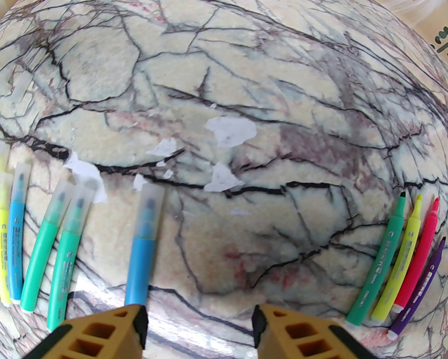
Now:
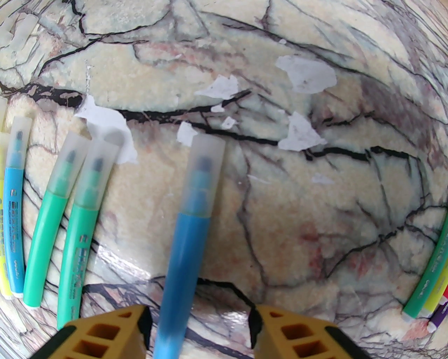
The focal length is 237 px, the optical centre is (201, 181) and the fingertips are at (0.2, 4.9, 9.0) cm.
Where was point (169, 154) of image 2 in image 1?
[128, 197]
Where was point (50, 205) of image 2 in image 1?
[46, 230]
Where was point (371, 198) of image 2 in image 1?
[287, 223]
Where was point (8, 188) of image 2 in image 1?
[13, 217]
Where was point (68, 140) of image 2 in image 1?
[59, 184]
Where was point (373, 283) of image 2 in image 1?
[302, 293]
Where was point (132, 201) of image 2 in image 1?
[103, 229]
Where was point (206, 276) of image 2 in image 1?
[156, 284]
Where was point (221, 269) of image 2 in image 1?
[166, 279]
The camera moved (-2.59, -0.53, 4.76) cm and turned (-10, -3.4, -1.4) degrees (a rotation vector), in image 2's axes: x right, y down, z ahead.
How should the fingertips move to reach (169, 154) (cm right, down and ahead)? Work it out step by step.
In image 1: (128, 197)
Lens distortion: small, but there's too little parallax to triangulate reliably
Depth by eye ≈ 11.6 cm
Right of the camera = (x − centre x) × depth ÷ focal length = (169 − 201) × 11.6 ÷ 237 = -1.6 cm
Down from the camera = (y − centre y) × depth ÷ focal length = (154 − 181) × 11.6 ÷ 237 = -1.3 cm
Offset = (right, down, depth) − fingertips = (-1.6, -1.3, 11.6) − (0.2, 4.9, 9.0) = (-1.8, -6.2, 2.6) cm
Between the fingers? no
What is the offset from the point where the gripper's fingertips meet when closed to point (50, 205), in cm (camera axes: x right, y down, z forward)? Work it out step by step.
In image 1: (46, 230)
Lens distortion: too large to triangulate
Depth by eye ≈ 11.0 cm
Right of the camera ≈ -8.4 cm
Down from the camera ≈ 1.3 cm
Offset = (right, down, depth) − fingertips = (-8.4, 1.3, 11.0) − (0.2, 4.9, 9.0) = (-8.6, -3.6, 2.0) cm
Between the fingers? no
